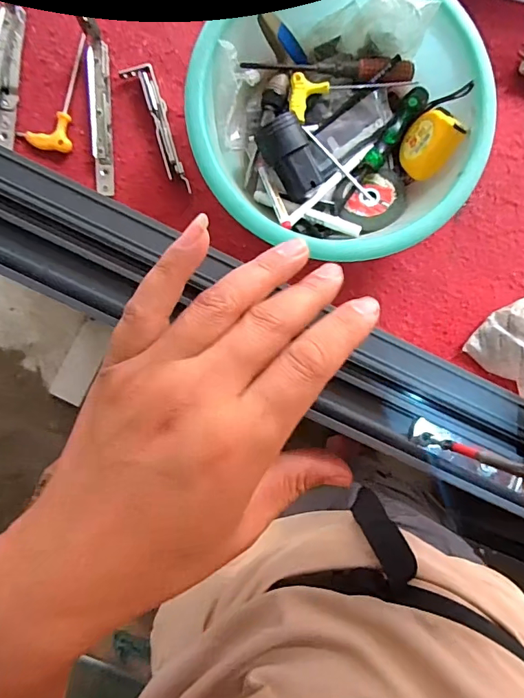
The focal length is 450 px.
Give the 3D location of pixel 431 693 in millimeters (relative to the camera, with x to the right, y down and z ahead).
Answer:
(89, 181, 234)

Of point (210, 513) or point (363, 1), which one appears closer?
point (210, 513)

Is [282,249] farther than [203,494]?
Yes

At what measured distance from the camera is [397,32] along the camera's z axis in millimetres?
519

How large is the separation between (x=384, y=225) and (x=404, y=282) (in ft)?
0.275

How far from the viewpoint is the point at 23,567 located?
0.589ft

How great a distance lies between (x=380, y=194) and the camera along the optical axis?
54.1cm

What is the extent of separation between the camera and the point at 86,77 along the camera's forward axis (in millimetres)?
547

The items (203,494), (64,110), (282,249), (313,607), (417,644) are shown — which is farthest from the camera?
(64,110)

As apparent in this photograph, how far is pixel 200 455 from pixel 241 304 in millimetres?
69

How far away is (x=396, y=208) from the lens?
53.1cm

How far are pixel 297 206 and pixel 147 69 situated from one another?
0.802 feet

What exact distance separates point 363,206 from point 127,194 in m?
0.294

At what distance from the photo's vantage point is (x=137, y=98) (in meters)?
0.555

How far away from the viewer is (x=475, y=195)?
0.579 m

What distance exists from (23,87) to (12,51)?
43 mm

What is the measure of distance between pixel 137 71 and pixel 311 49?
0.216 metres

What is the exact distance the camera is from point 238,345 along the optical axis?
7.46 inches

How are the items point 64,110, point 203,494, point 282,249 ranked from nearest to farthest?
point 203,494 → point 282,249 → point 64,110

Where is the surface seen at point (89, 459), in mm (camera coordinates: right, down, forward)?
(-72, 46, 185)

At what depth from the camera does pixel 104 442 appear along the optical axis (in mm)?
185

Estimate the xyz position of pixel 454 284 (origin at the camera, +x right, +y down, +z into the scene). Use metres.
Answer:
(0.249, -0.083, 0.576)

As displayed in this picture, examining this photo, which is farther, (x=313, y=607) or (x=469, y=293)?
(x=469, y=293)
